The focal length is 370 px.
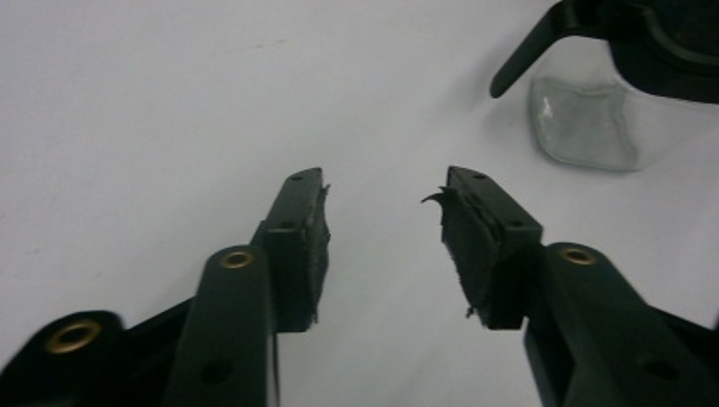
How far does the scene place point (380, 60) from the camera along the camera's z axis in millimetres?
243

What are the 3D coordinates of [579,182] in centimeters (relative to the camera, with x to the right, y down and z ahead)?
(13.4, -1.3, 22.4)

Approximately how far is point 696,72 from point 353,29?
0.19 metres

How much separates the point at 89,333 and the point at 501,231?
0.08m

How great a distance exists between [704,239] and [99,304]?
1.076ft

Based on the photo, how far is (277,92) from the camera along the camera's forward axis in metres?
0.22

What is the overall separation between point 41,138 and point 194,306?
0.20 metres

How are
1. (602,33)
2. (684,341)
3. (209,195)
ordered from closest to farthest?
(684,341), (602,33), (209,195)

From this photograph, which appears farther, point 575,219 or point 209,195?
point 575,219

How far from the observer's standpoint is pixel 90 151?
193 mm

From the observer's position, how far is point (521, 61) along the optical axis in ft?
0.65

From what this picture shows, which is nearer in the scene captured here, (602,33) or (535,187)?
(602,33)

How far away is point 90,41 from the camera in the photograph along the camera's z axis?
0.730ft

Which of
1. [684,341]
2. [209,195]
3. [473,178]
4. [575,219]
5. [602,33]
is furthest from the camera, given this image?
[575,219]

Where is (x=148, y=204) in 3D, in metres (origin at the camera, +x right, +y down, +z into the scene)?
(-0.107, 0.000, 0.186)

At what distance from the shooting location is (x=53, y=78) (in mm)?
209

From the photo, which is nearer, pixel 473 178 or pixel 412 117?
pixel 473 178

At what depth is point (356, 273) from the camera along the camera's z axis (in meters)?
0.18

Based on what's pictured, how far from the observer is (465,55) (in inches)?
10.02

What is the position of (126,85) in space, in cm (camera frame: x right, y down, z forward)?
(-13.6, -6.9, 21.3)

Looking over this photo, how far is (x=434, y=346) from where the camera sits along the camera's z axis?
175 millimetres

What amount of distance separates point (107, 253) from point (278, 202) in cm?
13.2

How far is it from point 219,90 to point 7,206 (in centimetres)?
11.8
